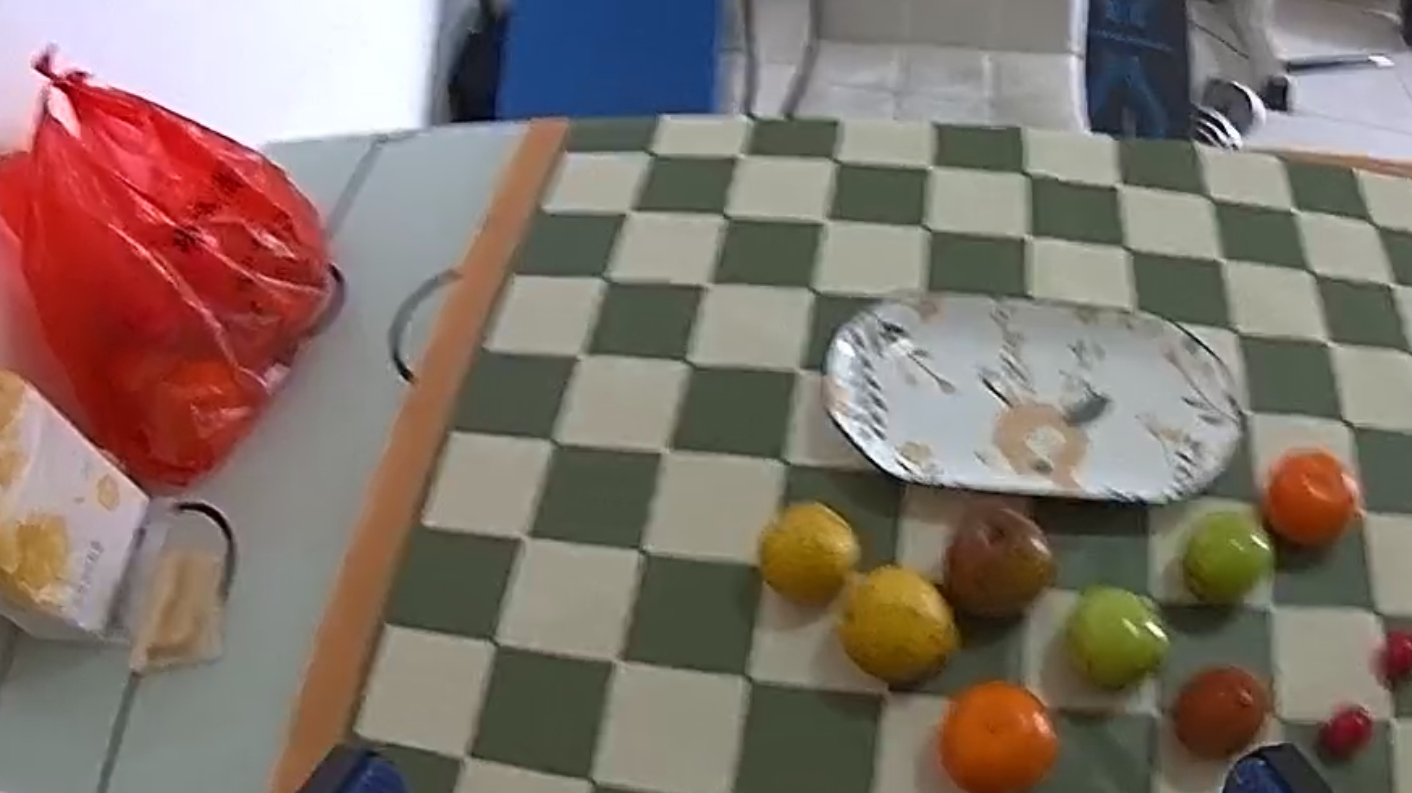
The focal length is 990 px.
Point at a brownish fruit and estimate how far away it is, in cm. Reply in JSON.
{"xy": [995, 558], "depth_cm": 53.1}
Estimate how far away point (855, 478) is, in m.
0.63
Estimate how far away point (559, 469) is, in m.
0.64
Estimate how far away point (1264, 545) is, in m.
0.54
